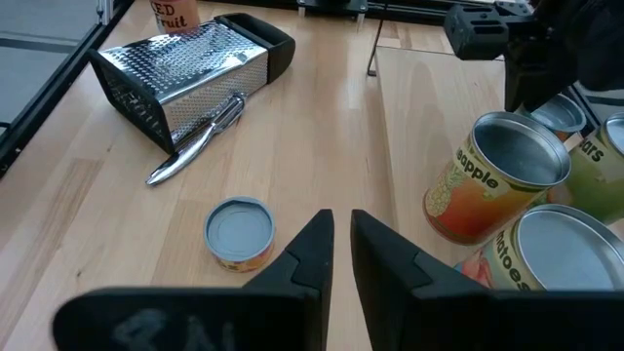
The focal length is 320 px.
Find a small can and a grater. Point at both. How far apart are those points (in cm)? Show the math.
Small can: at (239, 229), depth ≈ 29.3 cm
Grater: at (172, 77), depth ≈ 34.3 cm
Offset across the image ≈ 17.7 cm
Depth offset = 34.3 − 29.3 = 5.0 cm
Total distance = √(offset across the image² + depth offset²) = √(17.7² + 5.0²) = 18.4 cm
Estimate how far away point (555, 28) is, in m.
0.239
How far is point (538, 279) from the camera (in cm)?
16.7
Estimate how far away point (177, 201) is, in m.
0.335
